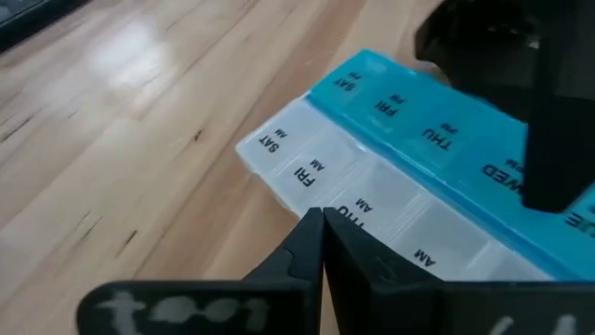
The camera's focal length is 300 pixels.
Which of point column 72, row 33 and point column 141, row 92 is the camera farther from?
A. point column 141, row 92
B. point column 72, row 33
B
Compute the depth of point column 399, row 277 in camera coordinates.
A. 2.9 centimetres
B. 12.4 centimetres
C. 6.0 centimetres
C
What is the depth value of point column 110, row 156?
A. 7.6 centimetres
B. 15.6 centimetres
B
